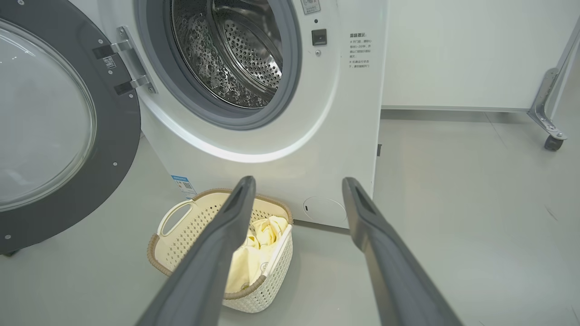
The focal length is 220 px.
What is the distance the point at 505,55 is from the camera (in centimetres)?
70.3

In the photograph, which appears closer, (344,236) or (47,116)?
(47,116)

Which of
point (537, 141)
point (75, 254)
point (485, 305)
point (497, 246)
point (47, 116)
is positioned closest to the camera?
point (47, 116)

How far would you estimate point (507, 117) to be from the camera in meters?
0.871

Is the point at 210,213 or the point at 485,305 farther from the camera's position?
the point at 210,213

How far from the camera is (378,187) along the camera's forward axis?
2.191 feet

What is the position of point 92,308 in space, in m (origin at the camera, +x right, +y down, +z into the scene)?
(-0.458, 0.341, 0.498)

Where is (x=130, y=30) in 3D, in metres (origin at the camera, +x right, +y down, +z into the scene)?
(-0.290, -0.240, 0.400)

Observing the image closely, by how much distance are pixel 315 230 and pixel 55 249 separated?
79.1 cm

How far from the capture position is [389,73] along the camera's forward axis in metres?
0.841

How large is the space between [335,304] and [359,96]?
390mm

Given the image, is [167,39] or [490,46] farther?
[490,46]

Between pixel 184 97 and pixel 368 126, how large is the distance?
1.181 feet

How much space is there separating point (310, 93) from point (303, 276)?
38.2cm

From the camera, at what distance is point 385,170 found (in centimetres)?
72.6

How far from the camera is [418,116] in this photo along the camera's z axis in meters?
0.972

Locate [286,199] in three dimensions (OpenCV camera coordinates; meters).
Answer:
(-0.007, 0.089, 0.535)

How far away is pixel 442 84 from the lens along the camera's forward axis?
0.812 meters

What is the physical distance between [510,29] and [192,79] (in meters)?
0.936

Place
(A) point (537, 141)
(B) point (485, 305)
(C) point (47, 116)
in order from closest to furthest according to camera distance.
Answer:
(C) point (47, 116), (B) point (485, 305), (A) point (537, 141)

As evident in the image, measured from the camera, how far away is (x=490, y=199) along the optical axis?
579 millimetres

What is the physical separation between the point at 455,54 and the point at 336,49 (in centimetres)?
69.3

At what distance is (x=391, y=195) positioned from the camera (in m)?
0.637
